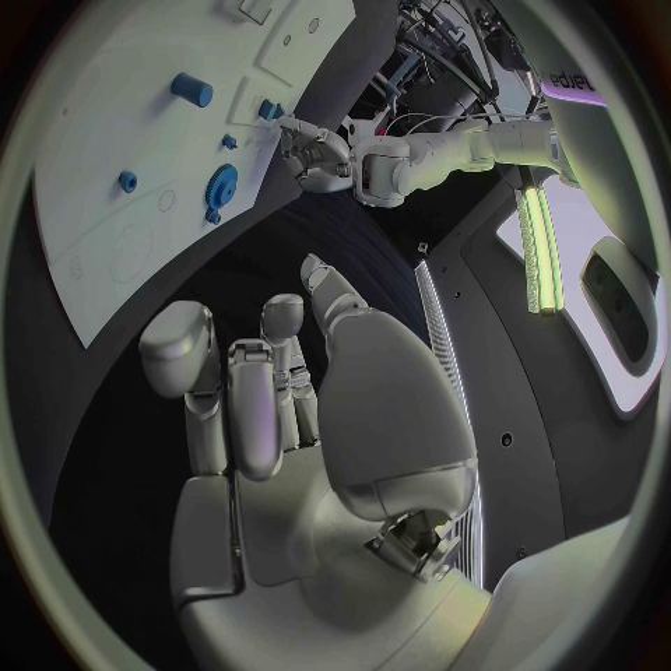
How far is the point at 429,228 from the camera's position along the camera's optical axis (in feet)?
8.88

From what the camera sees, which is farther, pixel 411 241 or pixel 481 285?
pixel 411 241

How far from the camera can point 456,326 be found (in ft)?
6.21

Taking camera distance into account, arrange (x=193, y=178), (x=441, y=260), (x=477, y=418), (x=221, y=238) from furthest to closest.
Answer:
(x=441, y=260) > (x=477, y=418) > (x=221, y=238) > (x=193, y=178)

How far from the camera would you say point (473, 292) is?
6.111 feet

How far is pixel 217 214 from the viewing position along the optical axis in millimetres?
248

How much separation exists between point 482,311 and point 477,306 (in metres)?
0.10

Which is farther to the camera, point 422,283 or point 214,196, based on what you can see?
point 422,283

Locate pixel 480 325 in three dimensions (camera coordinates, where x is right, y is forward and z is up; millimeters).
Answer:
(1595, 1630, 81)

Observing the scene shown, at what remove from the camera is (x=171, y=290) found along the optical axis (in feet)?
0.87

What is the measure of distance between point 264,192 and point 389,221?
279.8cm

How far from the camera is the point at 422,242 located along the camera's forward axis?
2.85 m

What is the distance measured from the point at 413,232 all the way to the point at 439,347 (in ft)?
5.55

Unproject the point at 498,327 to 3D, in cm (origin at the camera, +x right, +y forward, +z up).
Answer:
(167.5, 143.3, 5.3)

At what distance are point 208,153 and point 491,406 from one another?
197.2 cm

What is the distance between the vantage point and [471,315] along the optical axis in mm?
1771

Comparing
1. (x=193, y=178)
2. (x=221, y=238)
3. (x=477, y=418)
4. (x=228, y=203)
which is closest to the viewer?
(x=193, y=178)

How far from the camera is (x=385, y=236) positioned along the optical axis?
2542 millimetres

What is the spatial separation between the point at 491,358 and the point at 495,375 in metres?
0.15

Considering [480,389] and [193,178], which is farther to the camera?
[480,389]

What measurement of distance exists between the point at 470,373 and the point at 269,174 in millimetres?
1985

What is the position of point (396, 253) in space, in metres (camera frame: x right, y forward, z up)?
(0.974, 2.590, 0.959)

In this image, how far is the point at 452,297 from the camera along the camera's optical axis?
2.12m
